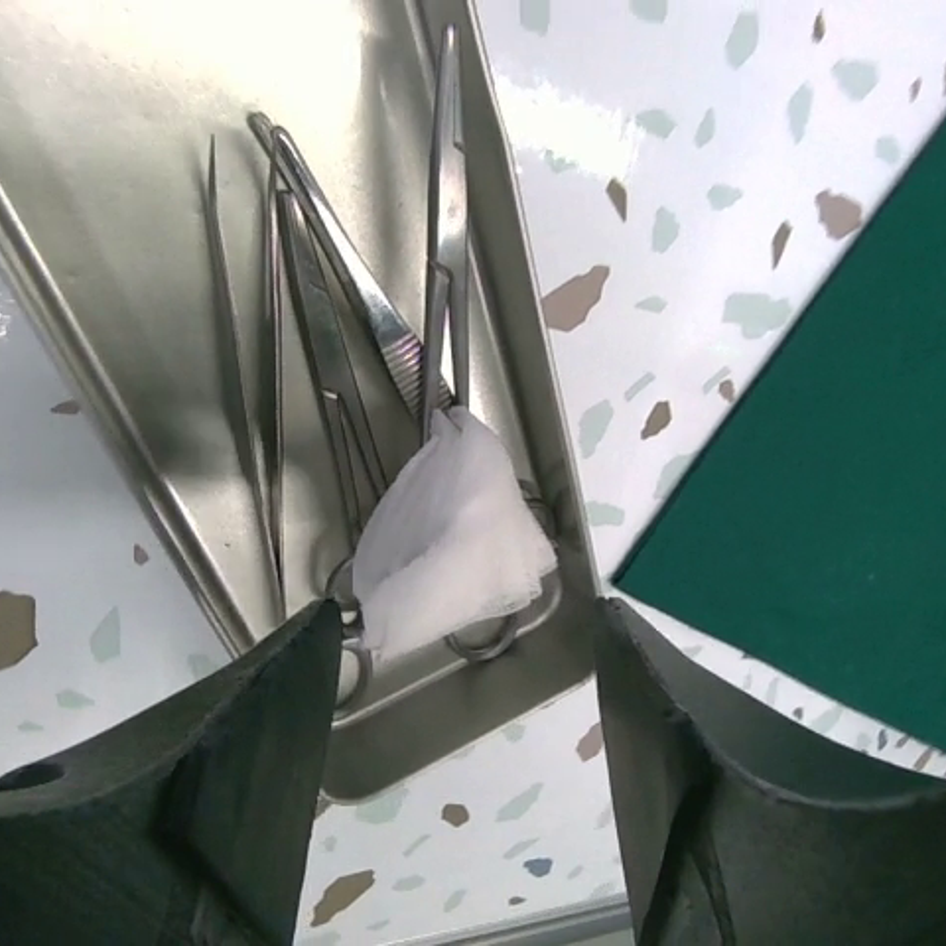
what sideways move puts the gripper in line with the small steel tray near 67,113? Answer in a sentence.
The lateral offset of the small steel tray near 67,113 from the gripper fingertips is 2.8 inches left.

Along the line the hand is pointing, how far ahead of the fingertips does the small steel tray near 67,113 lie? Answer in a sentence.
Moving straight along its axis, the tool tip reaches the level of the small steel tray near 67,113 after 2.3 inches.

